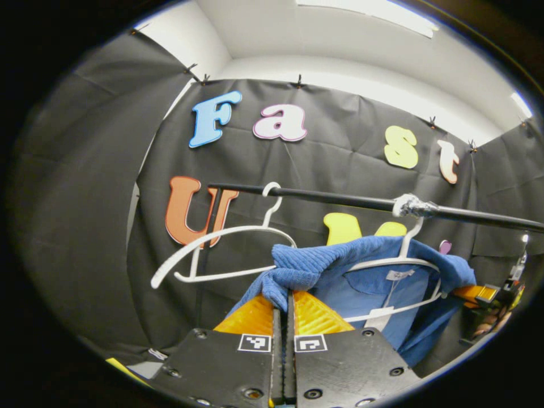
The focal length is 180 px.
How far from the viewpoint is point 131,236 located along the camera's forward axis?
62.4cm

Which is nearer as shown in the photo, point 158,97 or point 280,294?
point 280,294

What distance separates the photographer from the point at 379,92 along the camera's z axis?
674mm

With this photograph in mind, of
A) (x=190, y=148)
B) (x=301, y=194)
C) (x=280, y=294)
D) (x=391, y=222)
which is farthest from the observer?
(x=190, y=148)

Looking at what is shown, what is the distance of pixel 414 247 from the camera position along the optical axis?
6.74 inches

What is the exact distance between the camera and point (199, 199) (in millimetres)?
627

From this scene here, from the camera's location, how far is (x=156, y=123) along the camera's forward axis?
0.623 meters

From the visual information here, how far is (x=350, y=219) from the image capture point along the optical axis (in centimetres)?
55.9

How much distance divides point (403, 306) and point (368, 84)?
3.680 feet

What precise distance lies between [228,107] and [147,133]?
388 mm

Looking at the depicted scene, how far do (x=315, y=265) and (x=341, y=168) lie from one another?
22.16 inches

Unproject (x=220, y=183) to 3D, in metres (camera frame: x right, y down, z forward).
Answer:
(-0.120, -0.053, 0.404)

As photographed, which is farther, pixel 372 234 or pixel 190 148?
pixel 190 148

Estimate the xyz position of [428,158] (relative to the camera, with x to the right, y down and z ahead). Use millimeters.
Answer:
(727, -248, 584)

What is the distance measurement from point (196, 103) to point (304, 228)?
2.722 feet

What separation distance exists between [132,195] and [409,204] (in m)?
0.875

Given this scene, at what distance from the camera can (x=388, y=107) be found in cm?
63.8

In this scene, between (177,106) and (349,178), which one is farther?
(177,106)

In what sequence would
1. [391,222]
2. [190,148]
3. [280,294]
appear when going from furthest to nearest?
[190,148], [391,222], [280,294]

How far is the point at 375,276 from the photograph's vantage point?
167 mm

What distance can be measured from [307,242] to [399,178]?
0.466 meters

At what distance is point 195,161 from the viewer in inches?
25.62

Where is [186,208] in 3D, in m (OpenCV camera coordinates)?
(-0.316, 0.019, 0.616)
